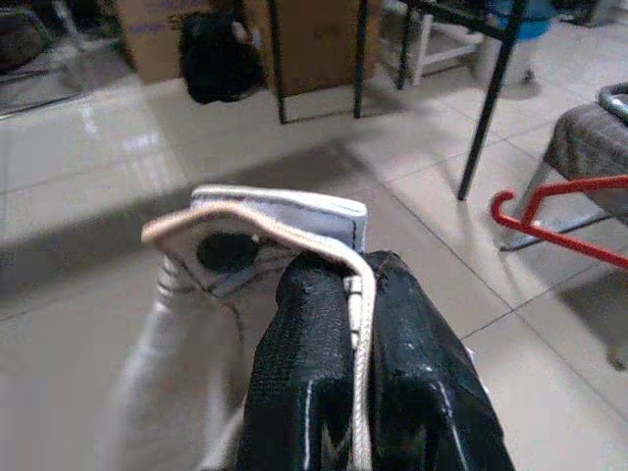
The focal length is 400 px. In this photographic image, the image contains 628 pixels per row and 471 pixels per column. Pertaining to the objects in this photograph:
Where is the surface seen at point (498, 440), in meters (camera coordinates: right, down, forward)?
(0.027, 0.029, 0.057)

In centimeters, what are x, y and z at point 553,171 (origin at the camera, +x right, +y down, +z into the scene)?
(54.4, -15.2, 88.4)

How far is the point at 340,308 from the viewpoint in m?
0.065

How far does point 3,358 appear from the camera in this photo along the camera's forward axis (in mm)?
867

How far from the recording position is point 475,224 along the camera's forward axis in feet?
3.904

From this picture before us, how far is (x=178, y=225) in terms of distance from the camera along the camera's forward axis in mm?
88

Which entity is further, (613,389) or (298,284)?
(613,389)

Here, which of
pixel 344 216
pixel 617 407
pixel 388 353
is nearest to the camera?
pixel 388 353

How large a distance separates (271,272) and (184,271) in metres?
0.022

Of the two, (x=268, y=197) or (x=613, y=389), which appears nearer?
(x=268, y=197)

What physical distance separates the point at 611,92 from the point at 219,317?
1.024 metres

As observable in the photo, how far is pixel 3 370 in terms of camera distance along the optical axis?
0.850 m

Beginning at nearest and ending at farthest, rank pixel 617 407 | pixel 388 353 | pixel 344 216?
pixel 388 353 < pixel 344 216 < pixel 617 407

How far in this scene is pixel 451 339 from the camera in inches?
2.49

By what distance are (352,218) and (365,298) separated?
0.020 m

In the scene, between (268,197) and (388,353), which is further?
(268,197)

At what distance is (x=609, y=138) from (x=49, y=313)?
128.3cm

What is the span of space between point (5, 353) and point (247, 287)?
105.1cm

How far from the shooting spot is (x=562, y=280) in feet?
3.418

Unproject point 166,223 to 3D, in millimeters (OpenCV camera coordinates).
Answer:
(-33, -3, 88)

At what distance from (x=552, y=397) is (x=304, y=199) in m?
0.966

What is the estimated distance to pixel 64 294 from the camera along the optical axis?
983mm

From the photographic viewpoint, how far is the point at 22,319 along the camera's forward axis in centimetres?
93.3
